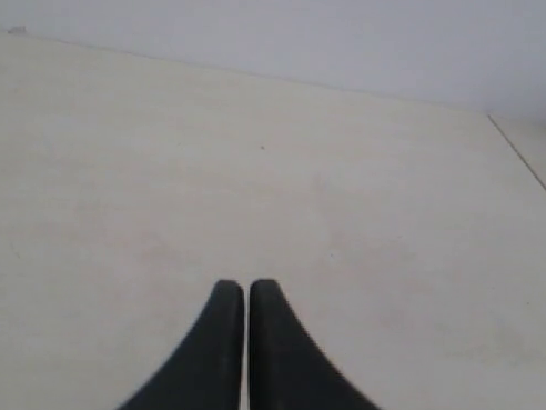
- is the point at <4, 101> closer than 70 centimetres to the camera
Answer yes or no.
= yes
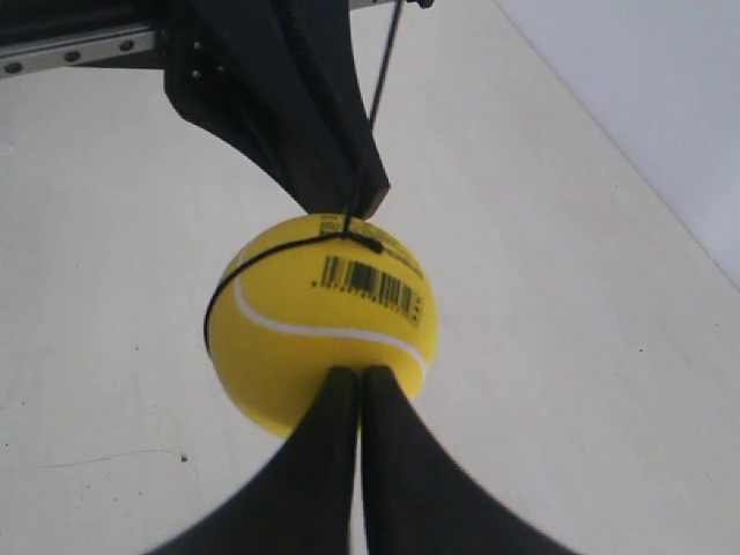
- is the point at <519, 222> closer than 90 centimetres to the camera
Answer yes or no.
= yes
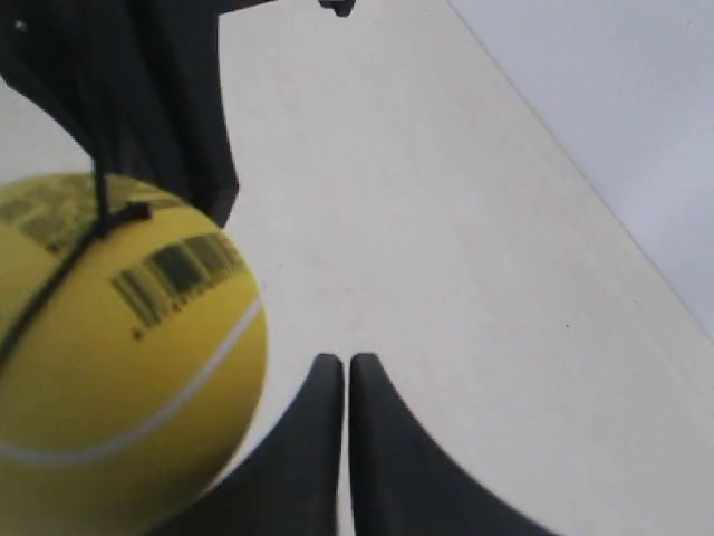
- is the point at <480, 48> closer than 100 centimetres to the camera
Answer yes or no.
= yes
